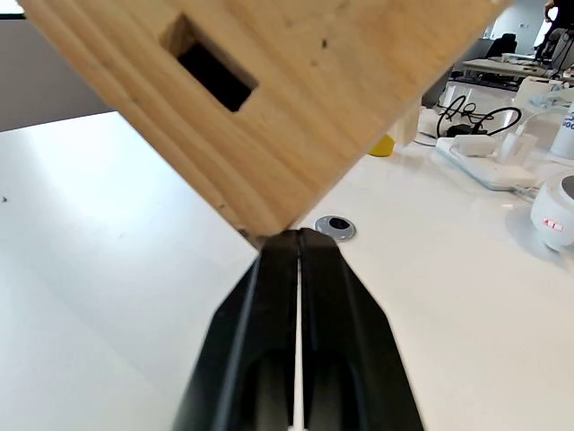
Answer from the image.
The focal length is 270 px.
What depth does the camera see the point at [275, 186] at?
1: 10.0 cm 2: 5.2 cm 3: 19.1 cm
1
what depth is the point at [364, 141] at
1: 20.0 cm 2: 9.7 cm
2
How much distance separates the camera from the point at [62, 406]?
1: 10.3 cm 2: 19.3 cm 3: 5.5 cm 4: 36.1 cm
2
What's the range from the camera to the point at [483, 221]?
1: 42.0 cm 2: 85.4 cm
1
Is the point at [372, 219] or is the point at [358, 109] the farther one from the camera?
1: the point at [372, 219] 2: the point at [358, 109]
1
Could you estimate how far the point at [145, 125] is from the camera?
1: 26.5 cm 2: 9.9 cm 3: 16.2 cm
2
If you measured straight from the point at [483, 221] to the point at [145, 125] with a ruler, what would you get?
1: 47.4 cm 2: 104.2 cm
1
